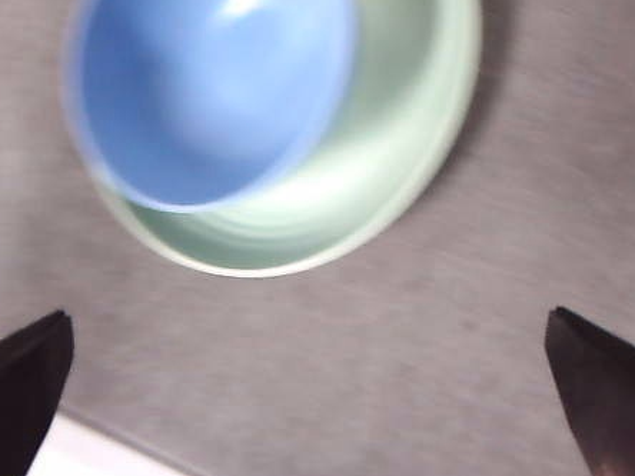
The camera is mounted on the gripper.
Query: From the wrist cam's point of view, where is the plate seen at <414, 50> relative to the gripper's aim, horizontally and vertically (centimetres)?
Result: 4.7 cm to the right; 2.0 cm up.
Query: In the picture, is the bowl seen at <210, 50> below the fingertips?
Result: No.
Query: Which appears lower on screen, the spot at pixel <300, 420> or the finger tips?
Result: The spot at pixel <300, 420>.
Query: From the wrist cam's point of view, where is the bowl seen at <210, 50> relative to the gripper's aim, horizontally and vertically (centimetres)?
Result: 5.0 cm to the left; 1.3 cm up.
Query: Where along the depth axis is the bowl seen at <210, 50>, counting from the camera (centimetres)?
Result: 32.7 cm.
